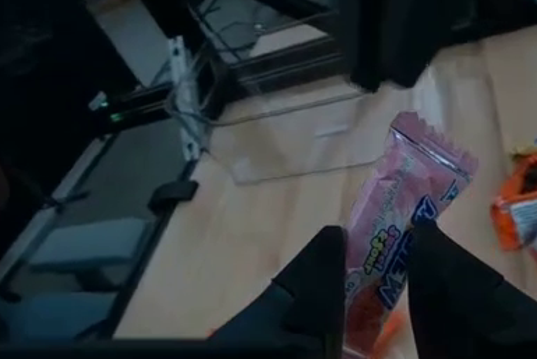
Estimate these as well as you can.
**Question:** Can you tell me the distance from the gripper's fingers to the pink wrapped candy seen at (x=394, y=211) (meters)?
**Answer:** About 0.010 m from the pink wrapped candy seen at (x=394, y=211).

